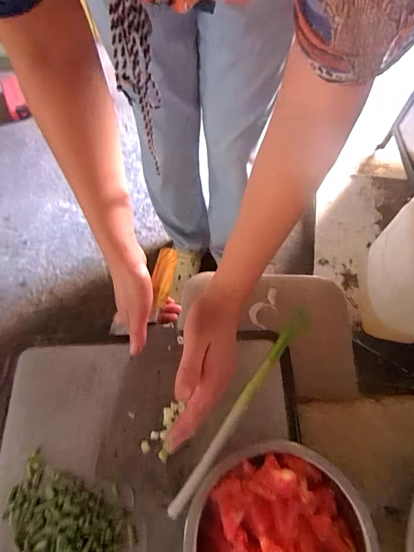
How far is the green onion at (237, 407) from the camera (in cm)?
42.1
